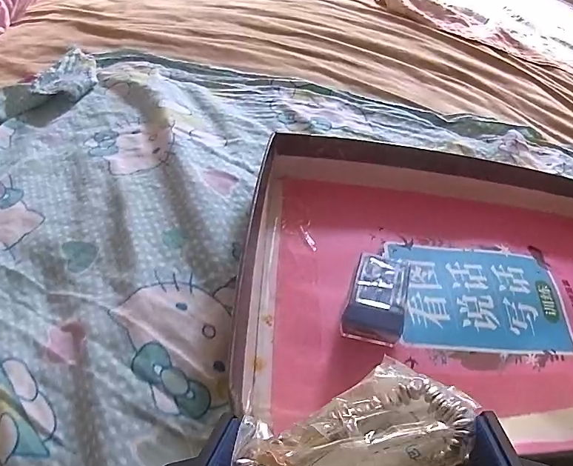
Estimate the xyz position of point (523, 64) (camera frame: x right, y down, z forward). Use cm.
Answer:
(36.9, -29.3, 64.0)

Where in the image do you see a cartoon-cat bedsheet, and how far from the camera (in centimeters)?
[8, 300], 24.3 centimeters

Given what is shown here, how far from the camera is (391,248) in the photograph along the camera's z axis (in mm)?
290

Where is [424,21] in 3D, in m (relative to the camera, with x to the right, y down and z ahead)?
(0.219, -0.371, 0.701)

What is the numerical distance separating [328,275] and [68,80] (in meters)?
0.364

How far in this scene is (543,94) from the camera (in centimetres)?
55.8

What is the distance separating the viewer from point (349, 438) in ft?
0.334

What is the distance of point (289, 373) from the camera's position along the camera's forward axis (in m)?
0.219

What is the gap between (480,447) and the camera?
9.4cm

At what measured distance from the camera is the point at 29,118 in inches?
16.15

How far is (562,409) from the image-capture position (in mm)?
205

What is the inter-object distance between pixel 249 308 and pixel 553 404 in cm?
17.5

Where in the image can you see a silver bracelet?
[356,455]

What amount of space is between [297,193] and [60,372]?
19.7 centimetres

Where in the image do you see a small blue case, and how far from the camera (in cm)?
(372, 307), 22.0 cm

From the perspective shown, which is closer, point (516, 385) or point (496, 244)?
point (516, 385)

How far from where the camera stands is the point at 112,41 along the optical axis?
571mm

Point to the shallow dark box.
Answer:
(275,152)

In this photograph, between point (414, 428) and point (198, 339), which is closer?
point (414, 428)

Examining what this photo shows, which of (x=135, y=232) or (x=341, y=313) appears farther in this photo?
(x=135, y=232)

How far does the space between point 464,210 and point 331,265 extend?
0.126 meters
